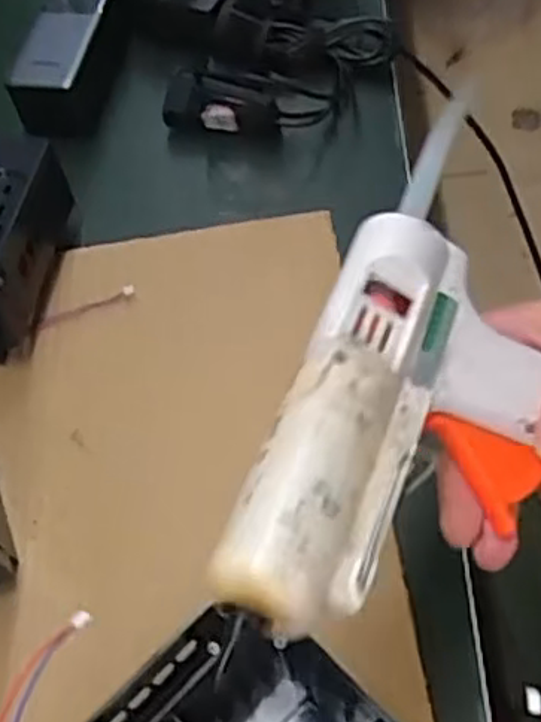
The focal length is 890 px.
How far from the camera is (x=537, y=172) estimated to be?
164.2 cm

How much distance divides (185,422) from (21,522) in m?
0.105

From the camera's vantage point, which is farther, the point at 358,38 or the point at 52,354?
the point at 358,38

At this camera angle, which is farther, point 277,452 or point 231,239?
point 231,239

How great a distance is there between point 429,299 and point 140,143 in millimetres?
344

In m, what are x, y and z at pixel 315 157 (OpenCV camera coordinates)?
(0.031, -0.142, 0.612)

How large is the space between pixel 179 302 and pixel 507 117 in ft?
4.053

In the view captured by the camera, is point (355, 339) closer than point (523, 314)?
Yes

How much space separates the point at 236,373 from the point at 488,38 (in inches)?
53.32

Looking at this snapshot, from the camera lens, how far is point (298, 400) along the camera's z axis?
309mm

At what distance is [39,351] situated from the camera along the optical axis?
1.765 feet

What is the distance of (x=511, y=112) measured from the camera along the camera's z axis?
1.606 m

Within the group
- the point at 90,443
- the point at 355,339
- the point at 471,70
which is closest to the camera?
the point at 355,339

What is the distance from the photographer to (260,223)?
0.562m

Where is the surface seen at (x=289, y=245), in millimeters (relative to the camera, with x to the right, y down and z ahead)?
(12, -73, 558)

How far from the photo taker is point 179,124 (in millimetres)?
618

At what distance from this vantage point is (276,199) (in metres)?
0.595

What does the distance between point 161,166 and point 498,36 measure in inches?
49.11

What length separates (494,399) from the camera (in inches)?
13.45

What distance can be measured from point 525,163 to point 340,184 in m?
1.142

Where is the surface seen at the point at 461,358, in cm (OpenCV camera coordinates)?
(7.4, -0.1, 34.5)

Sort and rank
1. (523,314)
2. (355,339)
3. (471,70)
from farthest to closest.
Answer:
(471,70), (523,314), (355,339)

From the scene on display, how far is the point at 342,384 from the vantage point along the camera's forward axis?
0.307m
